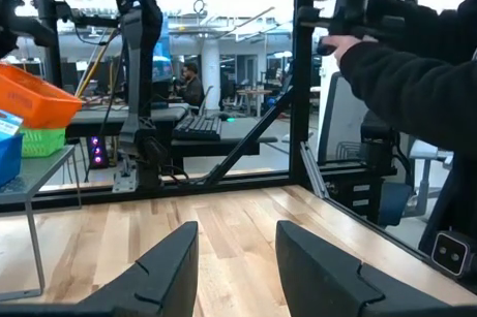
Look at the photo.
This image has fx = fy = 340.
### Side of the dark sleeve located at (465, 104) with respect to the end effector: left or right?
right

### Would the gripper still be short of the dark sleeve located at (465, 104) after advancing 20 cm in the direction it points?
yes

